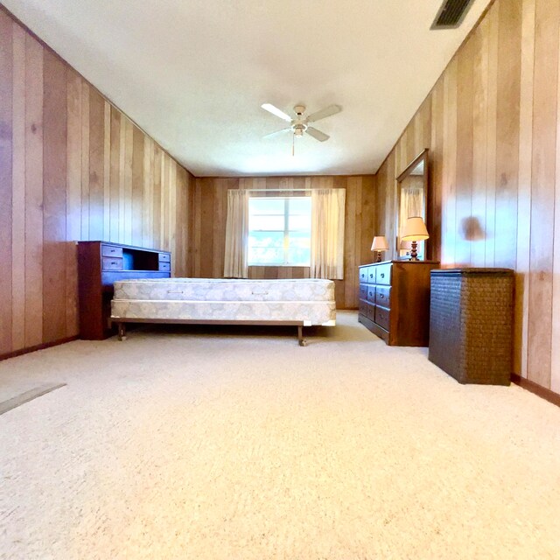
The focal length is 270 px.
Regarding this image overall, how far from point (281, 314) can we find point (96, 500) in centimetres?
195

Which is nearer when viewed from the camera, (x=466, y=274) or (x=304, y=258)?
(x=466, y=274)

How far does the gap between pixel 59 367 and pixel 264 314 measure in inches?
62.8

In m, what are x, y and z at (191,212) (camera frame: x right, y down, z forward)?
(-1.87, -1.43, 5.68)

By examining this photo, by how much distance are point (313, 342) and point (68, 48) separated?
348 centimetres

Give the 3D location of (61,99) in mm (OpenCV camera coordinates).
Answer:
(-2038, -1687, 2518)

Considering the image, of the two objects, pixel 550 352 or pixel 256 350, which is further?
pixel 256 350

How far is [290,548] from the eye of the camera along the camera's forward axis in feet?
2.03

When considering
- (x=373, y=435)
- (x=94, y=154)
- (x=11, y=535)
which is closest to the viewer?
(x=11, y=535)

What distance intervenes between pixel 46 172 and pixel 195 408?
2518 millimetres

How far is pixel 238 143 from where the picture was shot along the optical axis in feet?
13.6

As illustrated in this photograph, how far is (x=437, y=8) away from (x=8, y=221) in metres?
3.58

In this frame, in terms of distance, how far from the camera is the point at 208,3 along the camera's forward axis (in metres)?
1.96

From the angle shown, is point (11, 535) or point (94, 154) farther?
point (94, 154)

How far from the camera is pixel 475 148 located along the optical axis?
207 centimetres

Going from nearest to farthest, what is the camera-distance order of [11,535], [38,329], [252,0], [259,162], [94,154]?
[11,535] < [252,0] < [38,329] < [94,154] < [259,162]

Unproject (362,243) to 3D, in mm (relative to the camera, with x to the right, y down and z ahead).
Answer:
(1699, -746, 5543)

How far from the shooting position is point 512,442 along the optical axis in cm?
105

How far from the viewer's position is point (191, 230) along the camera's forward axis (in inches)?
224

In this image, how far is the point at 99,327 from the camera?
2693mm

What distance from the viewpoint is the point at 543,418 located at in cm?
124

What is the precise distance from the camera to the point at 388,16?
2037 millimetres

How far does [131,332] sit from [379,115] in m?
3.98
